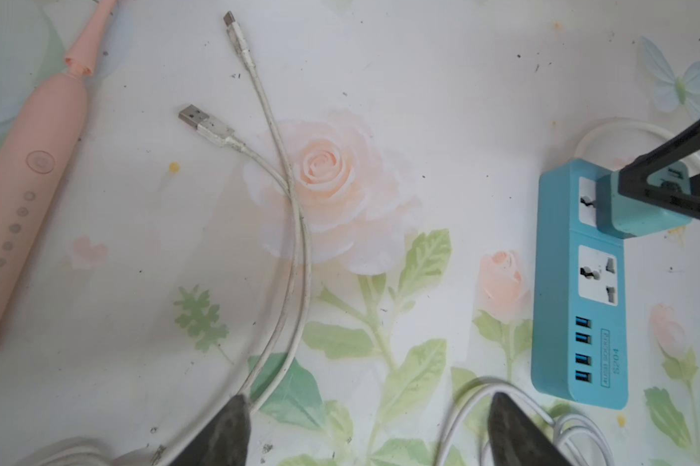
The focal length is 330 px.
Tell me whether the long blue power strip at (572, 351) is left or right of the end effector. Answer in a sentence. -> To reach the long blue power strip at (572, 351), the hand has to go right.
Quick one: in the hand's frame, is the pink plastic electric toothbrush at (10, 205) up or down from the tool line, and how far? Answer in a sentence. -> The TCP, moving up or down in the gripper's frame to center on the pink plastic electric toothbrush at (10, 205), needs to go 2.4 cm up.
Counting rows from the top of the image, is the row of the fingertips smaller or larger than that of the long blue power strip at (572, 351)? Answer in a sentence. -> The row number is larger for the fingertips.
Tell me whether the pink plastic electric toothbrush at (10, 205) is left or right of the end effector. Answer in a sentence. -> To reach the pink plastic electric toothbrush at (10, 205), the hand has to go left.
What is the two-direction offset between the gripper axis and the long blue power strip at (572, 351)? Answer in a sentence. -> Aligning the claw with the long blue power strip at (572, 351) in the gripper frame takes 12.8 cm right and 7.6 cm down.
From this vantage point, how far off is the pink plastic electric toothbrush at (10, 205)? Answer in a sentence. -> The pink plastic electric toothbrush at (10, 205) has a depth from the camera of 16.0 cm.
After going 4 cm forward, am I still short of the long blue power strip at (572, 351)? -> yes
